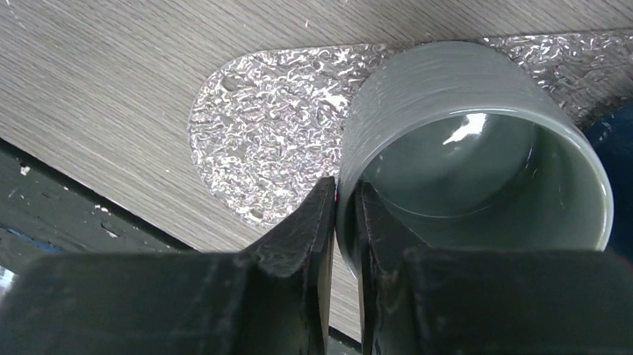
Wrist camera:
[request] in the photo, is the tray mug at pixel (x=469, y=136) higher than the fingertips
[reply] Yes.
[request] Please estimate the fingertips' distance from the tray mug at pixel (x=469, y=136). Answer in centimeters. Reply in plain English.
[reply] 7.7 cm, roughly.
